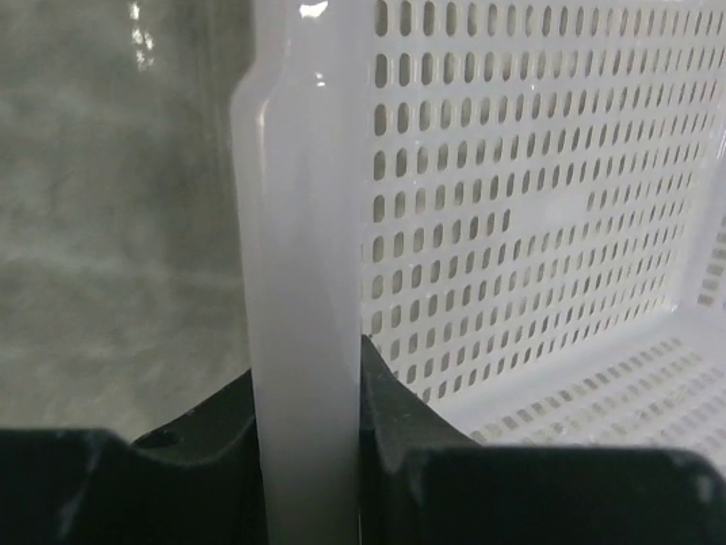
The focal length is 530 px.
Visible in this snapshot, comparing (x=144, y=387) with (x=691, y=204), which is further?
(x=691, y=204)

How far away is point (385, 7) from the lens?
16.3 centimetres

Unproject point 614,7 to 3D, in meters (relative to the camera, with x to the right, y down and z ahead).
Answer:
(0.094, -0.099, 0.200)

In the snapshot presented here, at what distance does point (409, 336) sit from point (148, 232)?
0.109 m

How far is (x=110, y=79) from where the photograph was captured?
0.520ft

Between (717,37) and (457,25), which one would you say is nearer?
(457,25)

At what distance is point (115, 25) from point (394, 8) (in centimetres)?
8.4

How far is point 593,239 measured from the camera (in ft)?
0.808

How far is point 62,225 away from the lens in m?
0.170

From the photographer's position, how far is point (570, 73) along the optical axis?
204 mm

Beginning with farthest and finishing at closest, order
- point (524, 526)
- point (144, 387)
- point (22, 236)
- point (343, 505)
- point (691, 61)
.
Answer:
point (691, 61) > point (144, 387) > point (22, 236) > point (343, 505) > point (524, 526)

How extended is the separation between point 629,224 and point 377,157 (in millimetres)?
145

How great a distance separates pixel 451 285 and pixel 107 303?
13.2 centimetres

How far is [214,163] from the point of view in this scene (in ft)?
0.607

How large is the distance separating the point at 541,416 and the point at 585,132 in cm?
13.3

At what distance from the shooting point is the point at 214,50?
169 mm

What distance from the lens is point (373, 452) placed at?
0.069 meters

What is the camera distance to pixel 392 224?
194 mm

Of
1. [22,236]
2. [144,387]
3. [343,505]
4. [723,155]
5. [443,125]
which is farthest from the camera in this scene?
[723,155]

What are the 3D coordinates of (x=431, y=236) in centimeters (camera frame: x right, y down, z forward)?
(2.6, -1.4, 20.6)

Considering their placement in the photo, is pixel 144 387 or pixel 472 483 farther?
pixel 144 387

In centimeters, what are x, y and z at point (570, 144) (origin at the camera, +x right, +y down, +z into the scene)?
(8.5, -5.2, 21.8)

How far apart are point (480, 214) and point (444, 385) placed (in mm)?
81
